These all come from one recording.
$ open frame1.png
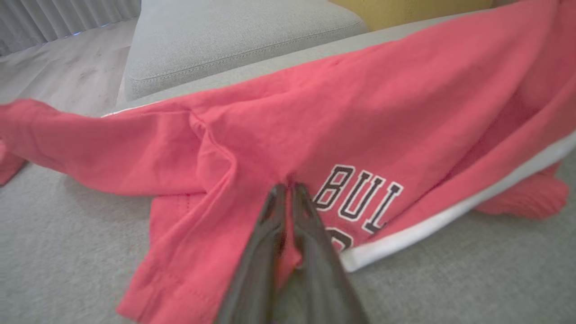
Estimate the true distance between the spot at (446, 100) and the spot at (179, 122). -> 12.5 centimetres
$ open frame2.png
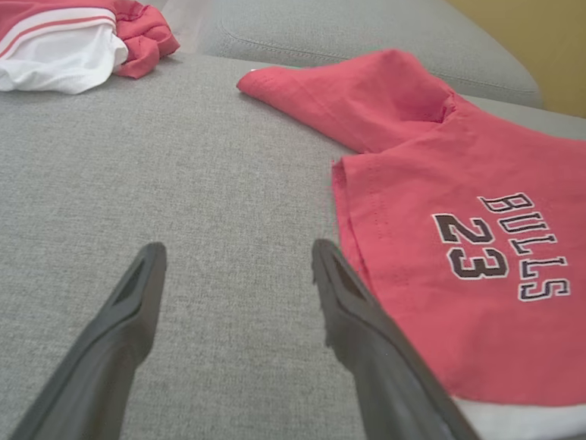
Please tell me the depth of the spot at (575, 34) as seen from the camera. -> 64.8 centimetres
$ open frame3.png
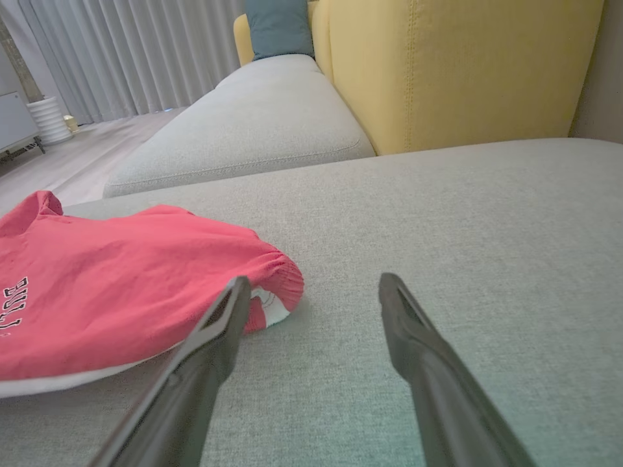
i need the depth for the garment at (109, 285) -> 17.8 centimetres
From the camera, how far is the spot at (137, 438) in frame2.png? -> 11.9 centimetres
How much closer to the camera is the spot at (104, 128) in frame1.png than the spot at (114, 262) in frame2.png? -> 4.3 centimetres
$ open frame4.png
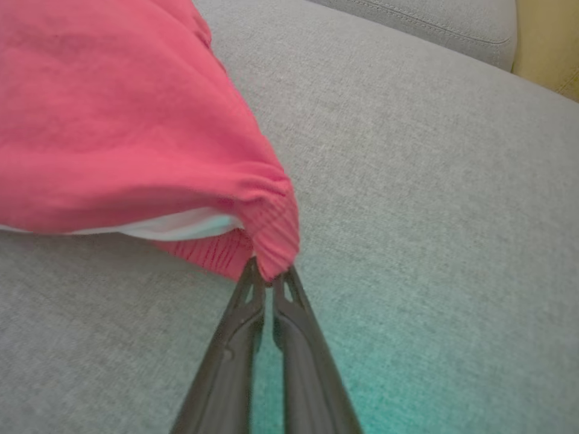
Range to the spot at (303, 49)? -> 21.6 centimetres
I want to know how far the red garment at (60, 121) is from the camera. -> 11.0 centimetres
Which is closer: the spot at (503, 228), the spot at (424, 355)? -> the spot at (424, 355)
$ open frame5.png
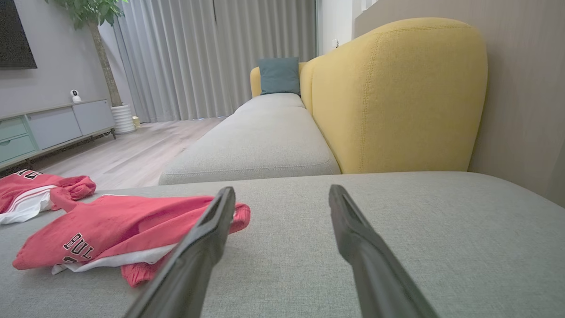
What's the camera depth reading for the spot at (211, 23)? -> 344.5 centimetres
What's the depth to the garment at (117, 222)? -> 24.7 centimetres
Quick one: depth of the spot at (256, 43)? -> 352.2 centimetres
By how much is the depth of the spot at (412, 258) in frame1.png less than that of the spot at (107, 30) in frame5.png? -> 317.6 centimetres
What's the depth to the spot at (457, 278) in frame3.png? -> 20.2 centimetres
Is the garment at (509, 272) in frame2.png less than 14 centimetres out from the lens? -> no
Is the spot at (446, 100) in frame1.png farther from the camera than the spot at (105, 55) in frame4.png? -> no
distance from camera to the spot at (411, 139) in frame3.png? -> 55.4 centimetres
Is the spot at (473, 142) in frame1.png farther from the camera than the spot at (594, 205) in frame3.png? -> no
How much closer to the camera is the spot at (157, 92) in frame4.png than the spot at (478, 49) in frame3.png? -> 35.4 centimetres
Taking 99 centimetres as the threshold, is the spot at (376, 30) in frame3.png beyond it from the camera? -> no
